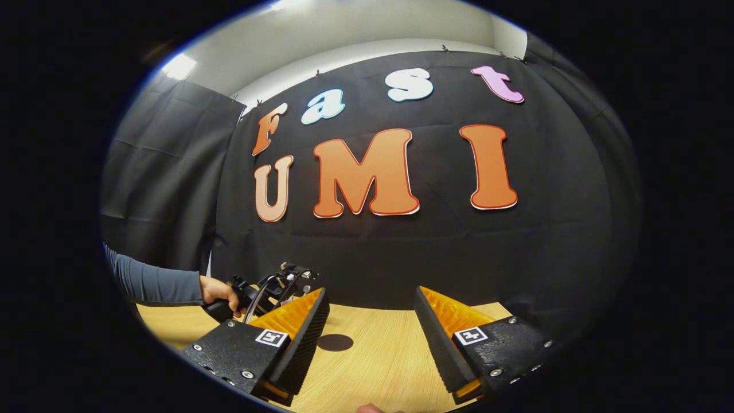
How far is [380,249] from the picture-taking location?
53.5 centimetres

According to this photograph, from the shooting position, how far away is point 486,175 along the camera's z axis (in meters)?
0.42

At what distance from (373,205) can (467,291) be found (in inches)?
16.42

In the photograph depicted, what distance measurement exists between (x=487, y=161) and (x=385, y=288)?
1.720 ft

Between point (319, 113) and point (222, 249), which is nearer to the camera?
point (319, 113)

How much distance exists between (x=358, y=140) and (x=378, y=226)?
0.33 meters

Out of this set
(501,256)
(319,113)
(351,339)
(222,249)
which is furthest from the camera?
(222,249)

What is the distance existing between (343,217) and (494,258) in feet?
1.58

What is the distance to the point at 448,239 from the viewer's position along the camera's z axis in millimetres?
465

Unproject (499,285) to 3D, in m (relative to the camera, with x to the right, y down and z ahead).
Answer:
(0.394, 0.254, 0.409)

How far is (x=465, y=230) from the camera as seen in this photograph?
44.6 centimetres

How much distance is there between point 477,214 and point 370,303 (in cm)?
46.3

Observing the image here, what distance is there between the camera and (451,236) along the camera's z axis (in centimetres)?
46.1

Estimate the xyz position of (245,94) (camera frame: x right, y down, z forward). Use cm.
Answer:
(-98.3, -105.0, 90.7)

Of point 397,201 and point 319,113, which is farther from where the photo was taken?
point 319,113

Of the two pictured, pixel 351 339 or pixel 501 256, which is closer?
pixel 351 339

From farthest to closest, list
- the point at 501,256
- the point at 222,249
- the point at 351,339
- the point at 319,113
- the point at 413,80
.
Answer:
the point at 222,249 → the point at 319,113 → the point at 413,80 → the point at 501,256 → the point at 351,339

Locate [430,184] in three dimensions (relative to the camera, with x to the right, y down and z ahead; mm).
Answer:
(169, -84, 481)

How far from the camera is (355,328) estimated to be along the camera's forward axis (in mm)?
418

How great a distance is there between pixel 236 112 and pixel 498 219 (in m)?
1.61

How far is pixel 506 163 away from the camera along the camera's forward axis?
0.39 metres

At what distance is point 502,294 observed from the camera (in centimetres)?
40.6

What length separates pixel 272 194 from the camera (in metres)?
0.72
